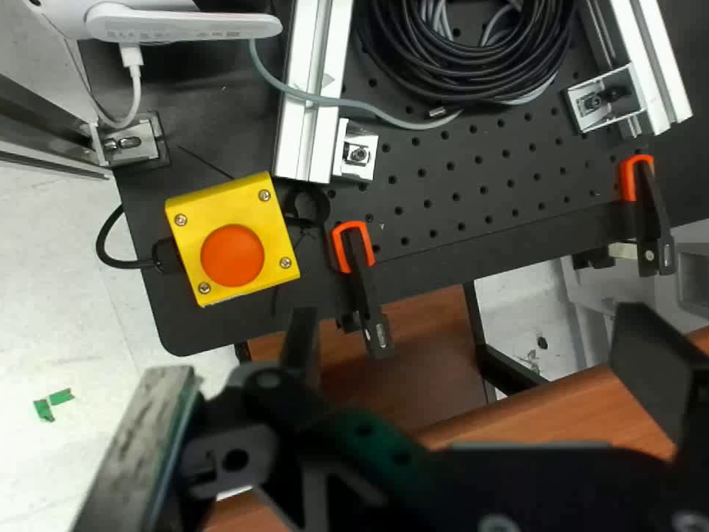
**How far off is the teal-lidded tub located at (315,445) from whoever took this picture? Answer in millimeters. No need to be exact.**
Can't see any teal-lidded tub.

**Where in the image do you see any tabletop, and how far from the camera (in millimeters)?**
(563,410), 463 mm

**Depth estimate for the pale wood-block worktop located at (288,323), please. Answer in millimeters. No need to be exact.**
No pale wood-block worktop in this image.

